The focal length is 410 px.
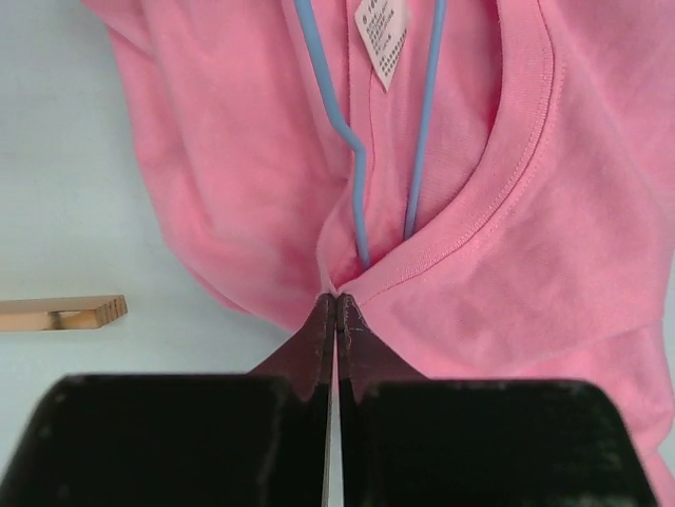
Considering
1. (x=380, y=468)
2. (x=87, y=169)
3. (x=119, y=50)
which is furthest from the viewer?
(x=87, y=169)

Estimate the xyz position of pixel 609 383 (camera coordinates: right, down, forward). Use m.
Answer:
(0.115, 0.054, 0.175)

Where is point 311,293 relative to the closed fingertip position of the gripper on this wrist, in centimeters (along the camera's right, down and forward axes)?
(-1.2, -0.1, 4.4)

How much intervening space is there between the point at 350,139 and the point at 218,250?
79 millimetres

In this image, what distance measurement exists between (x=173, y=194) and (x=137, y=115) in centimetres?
4.2

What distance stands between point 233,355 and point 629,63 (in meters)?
0.234

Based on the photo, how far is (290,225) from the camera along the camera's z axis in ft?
0.629

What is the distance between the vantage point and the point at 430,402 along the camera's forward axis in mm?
33

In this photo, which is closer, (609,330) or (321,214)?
(609,330)

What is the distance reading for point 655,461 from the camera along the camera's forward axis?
0.628 feet

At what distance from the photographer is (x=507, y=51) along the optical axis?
0.160 metres

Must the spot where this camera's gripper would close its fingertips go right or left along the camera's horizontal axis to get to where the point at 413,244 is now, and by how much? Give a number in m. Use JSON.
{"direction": "right", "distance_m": 0.033}

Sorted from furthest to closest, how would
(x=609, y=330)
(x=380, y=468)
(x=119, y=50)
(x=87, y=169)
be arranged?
(x=87, y=169)
(x=119, y=50)
(x=609, y=330)
(x=380, y=468)

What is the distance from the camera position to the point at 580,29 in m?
0.158

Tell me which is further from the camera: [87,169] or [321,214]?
[87,169]

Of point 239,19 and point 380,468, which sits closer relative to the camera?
point 380,468

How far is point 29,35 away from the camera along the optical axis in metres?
0.218

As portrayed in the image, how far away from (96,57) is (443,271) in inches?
8.18

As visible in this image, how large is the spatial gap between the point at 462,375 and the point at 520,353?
2.6cm

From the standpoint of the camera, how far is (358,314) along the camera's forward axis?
12.2cm

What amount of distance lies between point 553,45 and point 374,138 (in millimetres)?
76

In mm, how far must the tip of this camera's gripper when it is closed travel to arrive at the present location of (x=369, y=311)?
33

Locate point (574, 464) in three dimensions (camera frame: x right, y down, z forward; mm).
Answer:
(17, 15, 30)

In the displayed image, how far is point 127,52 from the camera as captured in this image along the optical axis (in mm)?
184

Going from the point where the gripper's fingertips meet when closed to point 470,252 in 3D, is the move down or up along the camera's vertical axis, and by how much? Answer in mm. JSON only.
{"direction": "up", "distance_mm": 19}

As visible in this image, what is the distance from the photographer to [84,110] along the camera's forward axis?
22.2 cm

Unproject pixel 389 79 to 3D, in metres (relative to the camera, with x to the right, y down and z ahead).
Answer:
(0.020, -0.074, 0.173)
